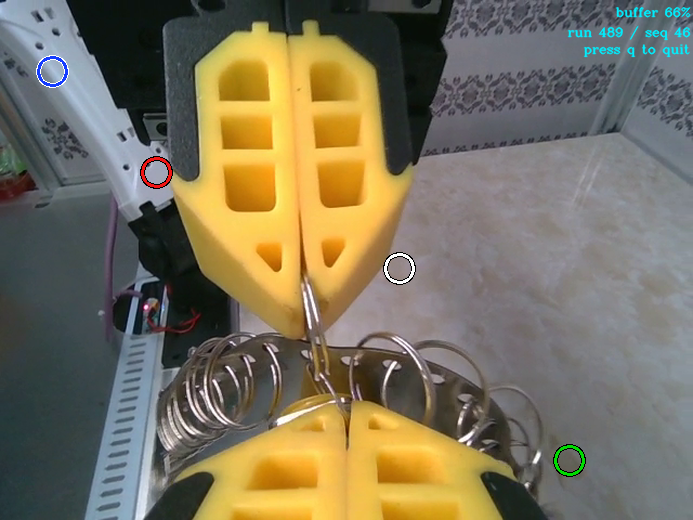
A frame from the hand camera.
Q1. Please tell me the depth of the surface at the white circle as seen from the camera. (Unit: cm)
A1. 54.4 centimeters

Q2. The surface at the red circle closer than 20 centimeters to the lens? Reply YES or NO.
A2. NO

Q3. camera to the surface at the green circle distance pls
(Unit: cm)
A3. 37.3 centimeters

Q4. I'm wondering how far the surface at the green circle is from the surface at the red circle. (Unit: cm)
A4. 45.3 centimeters

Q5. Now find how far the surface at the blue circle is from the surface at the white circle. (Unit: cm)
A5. 40.2 centimeters

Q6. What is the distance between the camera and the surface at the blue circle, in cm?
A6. 34.5 centimeters

